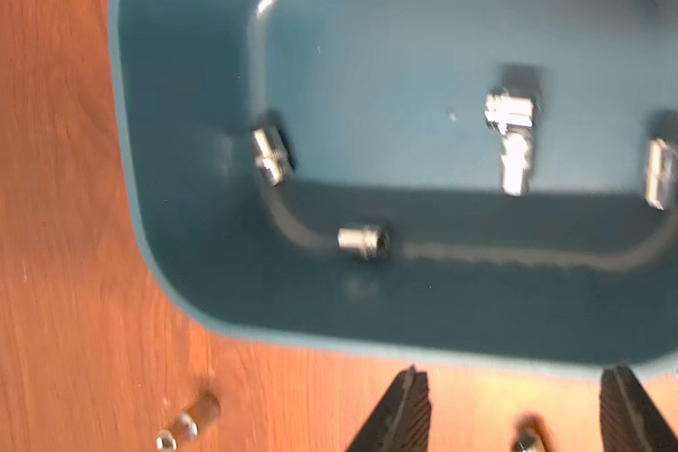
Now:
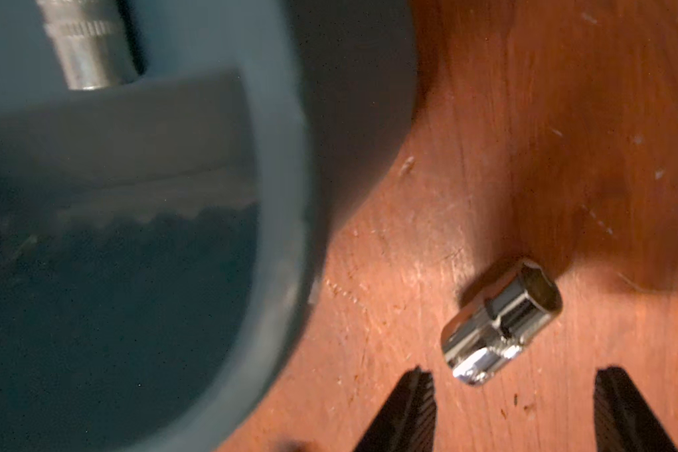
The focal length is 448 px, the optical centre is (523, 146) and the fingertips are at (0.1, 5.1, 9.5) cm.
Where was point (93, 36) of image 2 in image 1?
[523, 166]
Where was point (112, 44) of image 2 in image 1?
[527, 170]
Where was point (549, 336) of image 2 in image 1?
out of view
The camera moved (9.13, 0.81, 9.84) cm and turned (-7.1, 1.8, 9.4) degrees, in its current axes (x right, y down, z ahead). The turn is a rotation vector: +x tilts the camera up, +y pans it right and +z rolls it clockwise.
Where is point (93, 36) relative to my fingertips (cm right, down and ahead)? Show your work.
Match in image 1: (523, 166)
Lens distortion: small
With the camera's turn undone = (523, 166) rotated by (7.1, -1.8, -9.4) degrees = (508, 112)
Shift in x = 508 − 93 = 415 px
Pixels from centre = 508 − 523 = -15 px
Depth = (focal length × move right − pixels from centre × move ahead) / shift = (448 × 9.13 − (-15) × 9.84) / 415 = (4090.24 − (-147.6)) / 415 = 4237.84 / 415 = 10.2 cm
Right of the camera ≈ -9.8 cm
Down from the camera ≈ -2.3 cm
Offset = (right, down, depth) − fingertips = (-9.8, -2.3, 10.2) − (0.1, 5.1, 9.5) = (-9.9, -7.4, 0.7) cm
If I closed now, would that point be between the fingertips? no
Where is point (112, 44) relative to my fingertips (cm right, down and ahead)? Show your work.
Match in image 1: (527, 170)
Lens distortion: small
With the camera's turn undone = (527, 170) rotated by (7.1, -1.8, -9.4) degrees = (512, 115)
Shift in x = 512 − 112 = 400 px
Pixels from centre = 512 − 523 = -11 px
Depth = (focal length × move right − pixels from centre × move ahead) / shift = (448 × 9.13 − (-11) × 9.84) / 400 = (4090.24 − (-108.24)) / 400 = 4198.48 / 400 = 10.5 cm
Right of the camera ≈ -9.7 cm
Down from the camera ≈ -2.2 cm
Offset = (right, down, depth) − fingertips = (-9.7, -2.2, 10.5) − (0.1, 5.1, 9.5) = (-9.8, -7.3, 1.0) cm
If I closed now, would that point be between the fingertips? no
